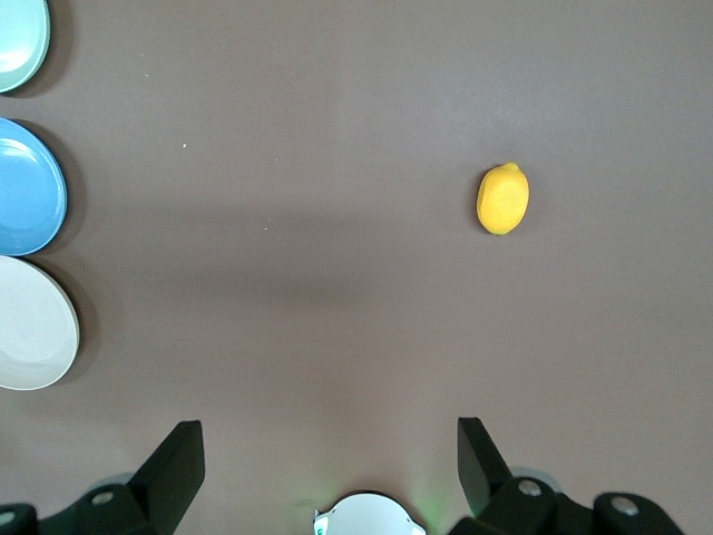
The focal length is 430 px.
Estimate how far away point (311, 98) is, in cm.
56.2
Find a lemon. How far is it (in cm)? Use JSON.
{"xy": [504, 195], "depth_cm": 52.4}
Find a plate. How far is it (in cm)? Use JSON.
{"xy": [33, 188], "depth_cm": 61.6}
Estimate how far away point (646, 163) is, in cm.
54.5
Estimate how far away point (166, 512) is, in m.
0.12
